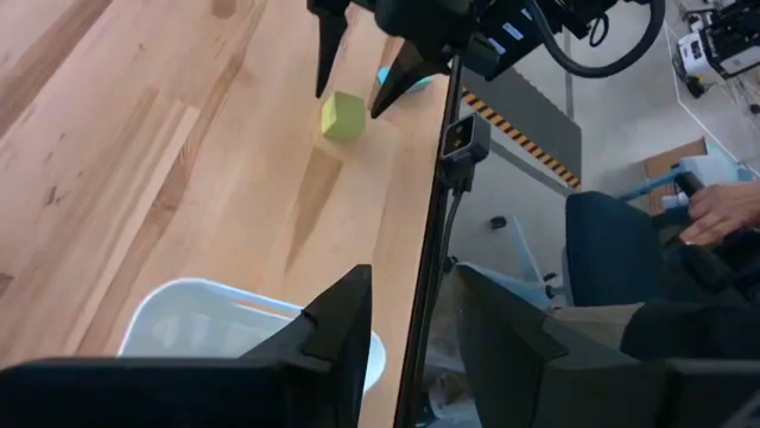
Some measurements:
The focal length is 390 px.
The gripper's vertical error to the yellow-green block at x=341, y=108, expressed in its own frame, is 3.0 cm up.
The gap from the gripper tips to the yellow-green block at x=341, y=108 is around 26.0 cm.
